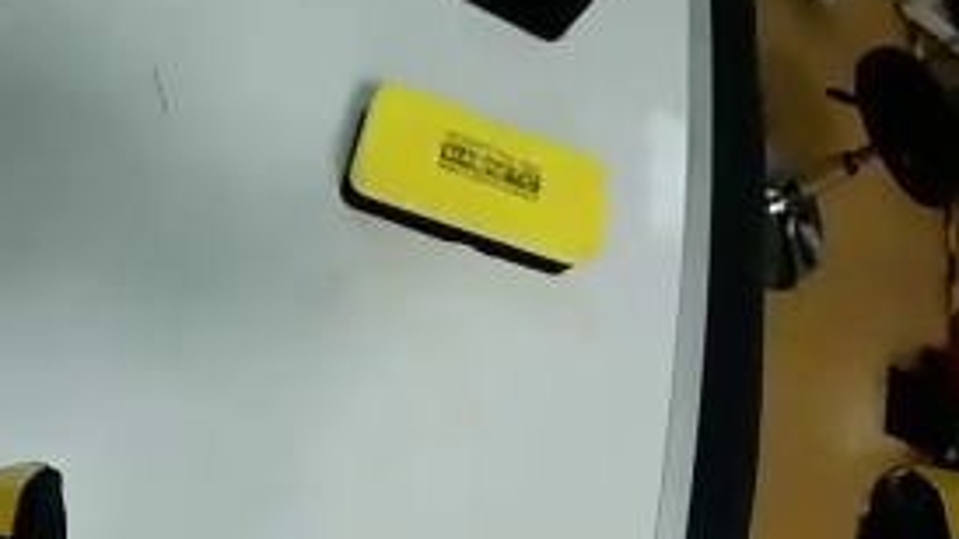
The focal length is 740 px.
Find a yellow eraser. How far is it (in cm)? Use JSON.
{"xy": [449, 173], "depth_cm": 29.7}
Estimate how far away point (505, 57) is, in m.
0.372
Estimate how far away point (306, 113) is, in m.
0.312
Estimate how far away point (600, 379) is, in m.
0.315
